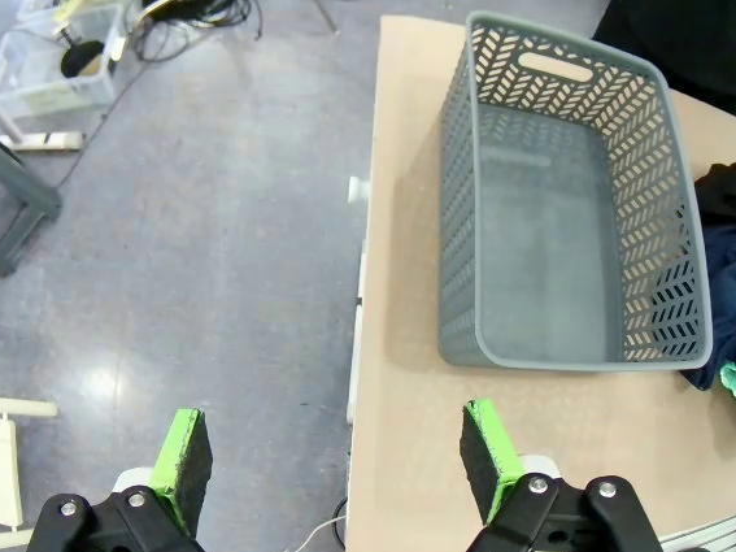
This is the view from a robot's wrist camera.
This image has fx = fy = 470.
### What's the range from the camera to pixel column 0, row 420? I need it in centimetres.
Roughly 91.8 cm from the viewpoint.

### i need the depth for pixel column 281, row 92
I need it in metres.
Pixel column 281, row 92 sits about 1.457 m away.

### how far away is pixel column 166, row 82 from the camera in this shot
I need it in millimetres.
Close to 1429 mm.

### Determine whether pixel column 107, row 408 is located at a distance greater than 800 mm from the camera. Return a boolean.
True

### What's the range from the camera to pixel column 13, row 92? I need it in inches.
Depth: 48.5 in.

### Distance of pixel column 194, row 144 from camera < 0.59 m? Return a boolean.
False

